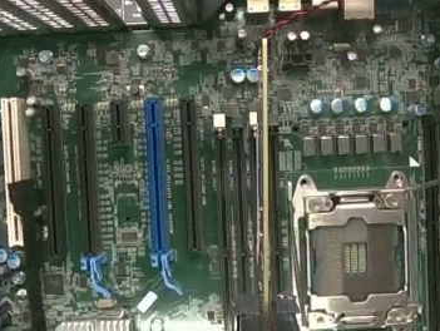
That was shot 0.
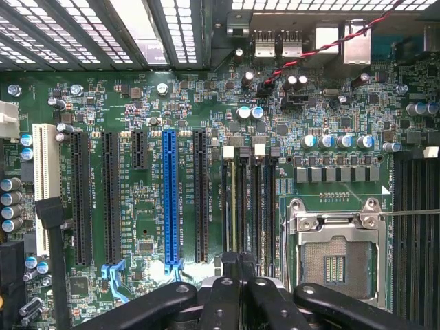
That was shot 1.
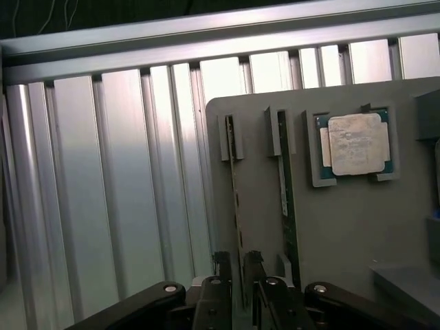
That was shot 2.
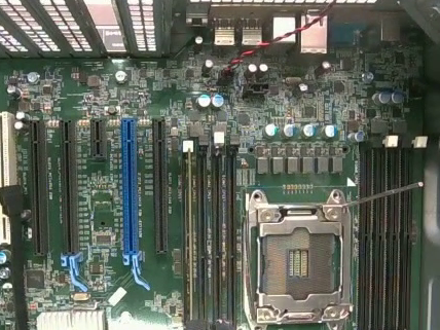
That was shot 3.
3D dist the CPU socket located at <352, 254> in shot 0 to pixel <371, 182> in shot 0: 4.5cm.
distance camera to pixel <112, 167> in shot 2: 22.0cm.
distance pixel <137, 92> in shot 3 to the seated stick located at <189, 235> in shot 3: 10.5cm.
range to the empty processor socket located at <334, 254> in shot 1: 19.3cm.
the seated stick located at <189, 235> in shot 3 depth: 27.7cm.
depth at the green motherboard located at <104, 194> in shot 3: 27.2cm.
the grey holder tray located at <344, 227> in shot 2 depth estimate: 20.9cm.
